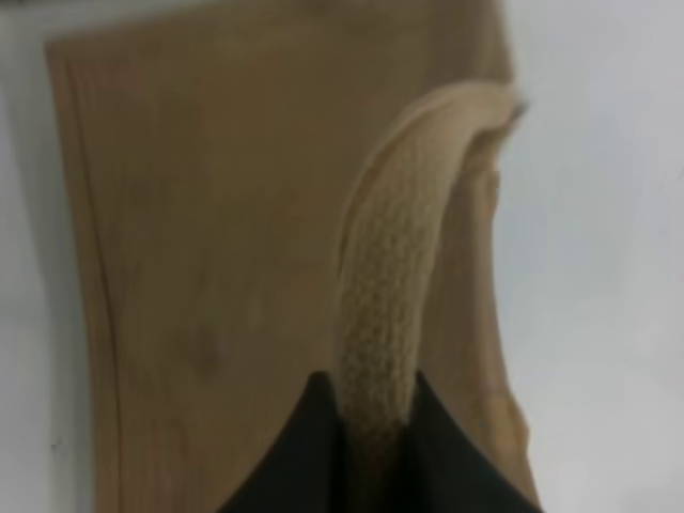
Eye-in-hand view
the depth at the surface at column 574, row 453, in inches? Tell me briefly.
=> That's 18.8 inches.
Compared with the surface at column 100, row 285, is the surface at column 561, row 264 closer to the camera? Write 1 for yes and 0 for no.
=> 0
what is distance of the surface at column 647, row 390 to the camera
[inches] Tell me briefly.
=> Somewhere near 19.6 inches.
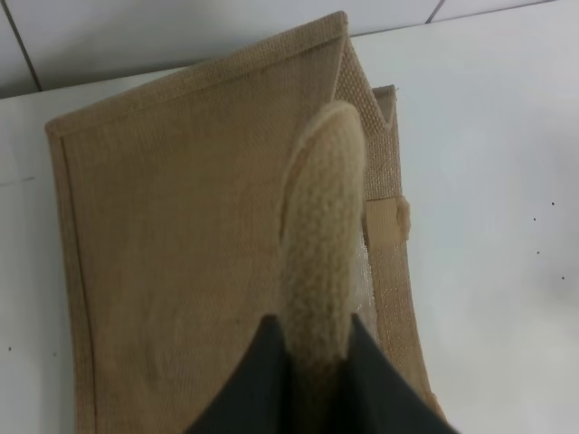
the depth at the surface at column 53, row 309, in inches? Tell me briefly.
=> That's 18.1 inches.
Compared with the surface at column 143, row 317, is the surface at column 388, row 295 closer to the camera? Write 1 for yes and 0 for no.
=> 0
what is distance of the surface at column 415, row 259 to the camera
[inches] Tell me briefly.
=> Somewhere near 21.1 inches.
